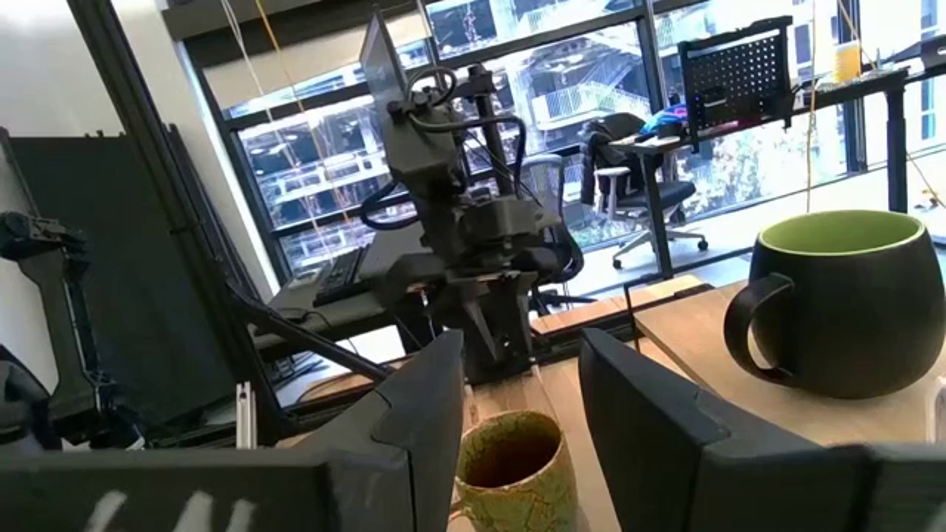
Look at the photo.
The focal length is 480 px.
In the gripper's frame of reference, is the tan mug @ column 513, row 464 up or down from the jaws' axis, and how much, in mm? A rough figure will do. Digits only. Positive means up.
-283

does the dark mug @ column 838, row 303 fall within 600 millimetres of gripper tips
yes

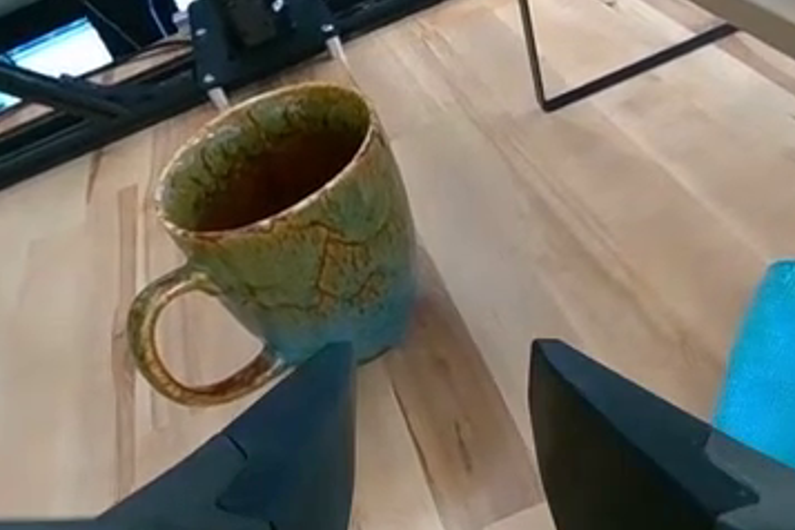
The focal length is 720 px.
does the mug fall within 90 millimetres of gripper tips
no

